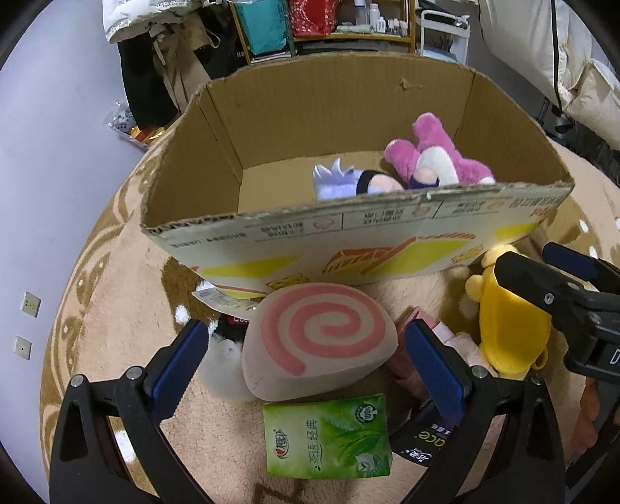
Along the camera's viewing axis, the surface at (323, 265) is 0.129m out.
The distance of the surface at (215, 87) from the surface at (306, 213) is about 0.152m.
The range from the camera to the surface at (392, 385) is 0.137m.
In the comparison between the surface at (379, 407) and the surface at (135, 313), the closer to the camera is the surface at (379, 407).
